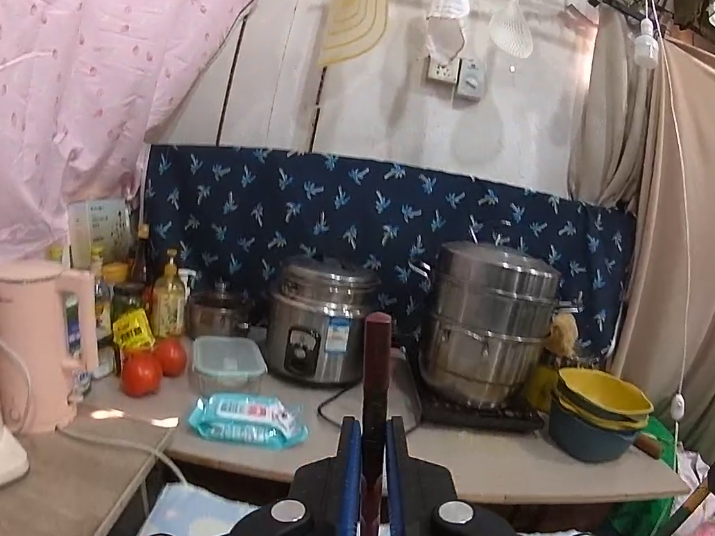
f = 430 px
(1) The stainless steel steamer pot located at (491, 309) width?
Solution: about 26.2 cm
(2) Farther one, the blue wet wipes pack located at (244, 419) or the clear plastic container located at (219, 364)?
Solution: the clear plastic container
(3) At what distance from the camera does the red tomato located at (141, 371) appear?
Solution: about 72.7 cm
